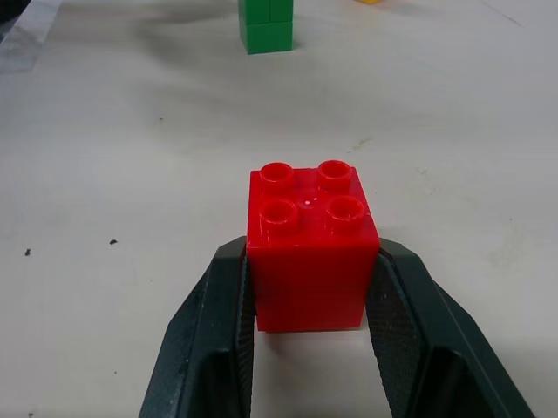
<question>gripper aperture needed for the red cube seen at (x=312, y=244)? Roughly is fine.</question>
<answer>It measures about 3 centimeters.</answer>
